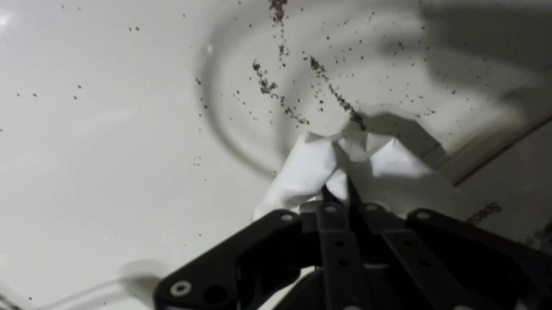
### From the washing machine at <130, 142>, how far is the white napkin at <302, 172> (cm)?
Approx. 10 centimeters.

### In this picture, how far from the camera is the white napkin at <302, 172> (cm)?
Approx. 14 centimeters.

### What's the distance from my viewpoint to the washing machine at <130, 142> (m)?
Approx. 0.18 meters.

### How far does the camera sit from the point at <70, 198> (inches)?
Approx. 7 inches.

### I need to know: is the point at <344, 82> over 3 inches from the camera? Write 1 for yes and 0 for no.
1

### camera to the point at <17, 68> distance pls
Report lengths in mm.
Approx. 151 millimeters.

